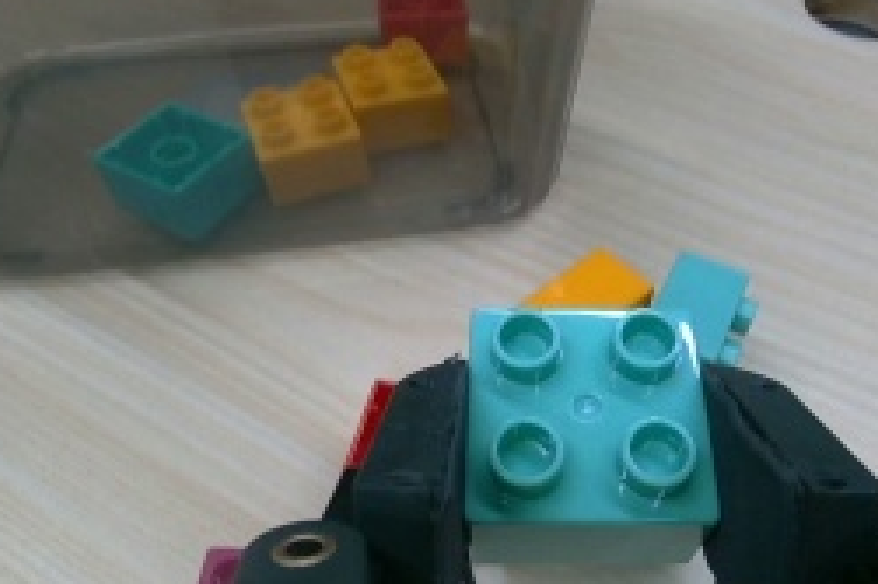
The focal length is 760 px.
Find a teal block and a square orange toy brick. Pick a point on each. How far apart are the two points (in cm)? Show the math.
Teal block: pixel (589, 480), depth ~ 9.5 cm
Square orange toy brick: pixel (295, 120), depth ~ 19.4 cm
Difference across the image ~ 10.2 cm
Depth difference = 19.4 - 9.5 = 9.9 cm
Straight-line distance = sqrt(difference across the image**2 + depth difference**2) = sqrt(10.2**2 + 9.9**2) = 14.2 cm
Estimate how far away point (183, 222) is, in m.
0.22
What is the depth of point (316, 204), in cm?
22.0
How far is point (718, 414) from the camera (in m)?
0.10
